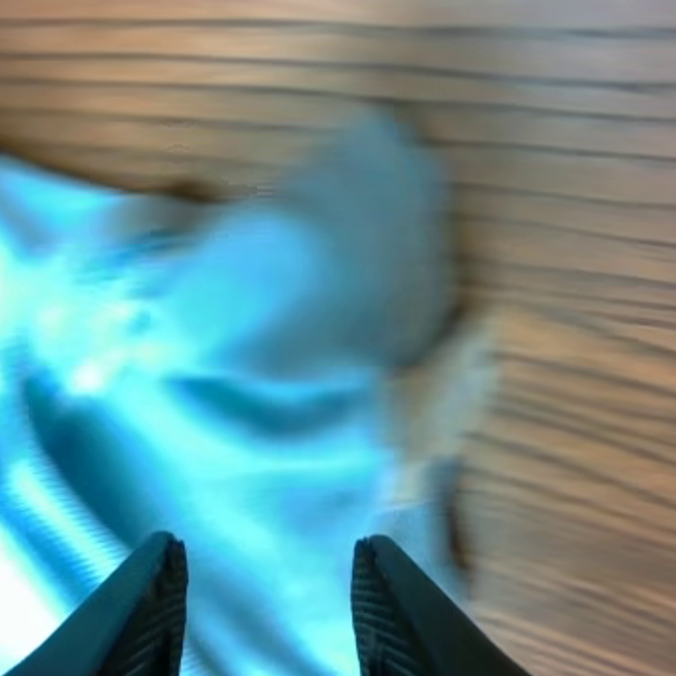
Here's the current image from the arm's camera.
what depth is the cloth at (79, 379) at
Answer:
157 mm.
How far across, left or right, is the cloth from the jaws?
Answer:
Left: 48 mm.
